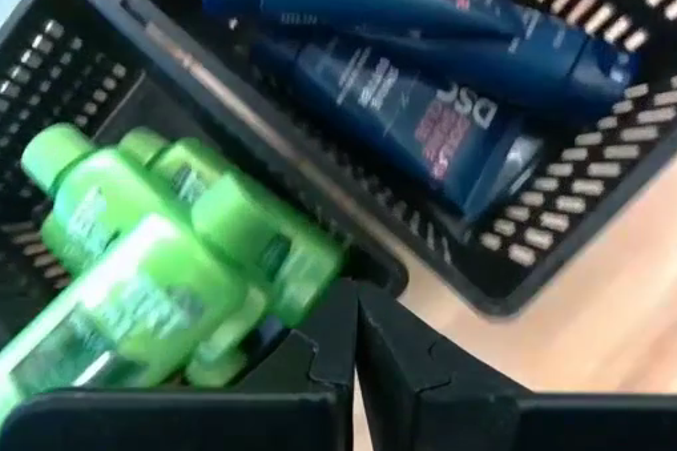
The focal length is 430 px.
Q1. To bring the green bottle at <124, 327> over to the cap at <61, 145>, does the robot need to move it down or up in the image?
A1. up

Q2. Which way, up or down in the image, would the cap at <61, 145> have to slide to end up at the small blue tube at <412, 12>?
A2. up

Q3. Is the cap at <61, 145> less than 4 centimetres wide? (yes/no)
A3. Yes.

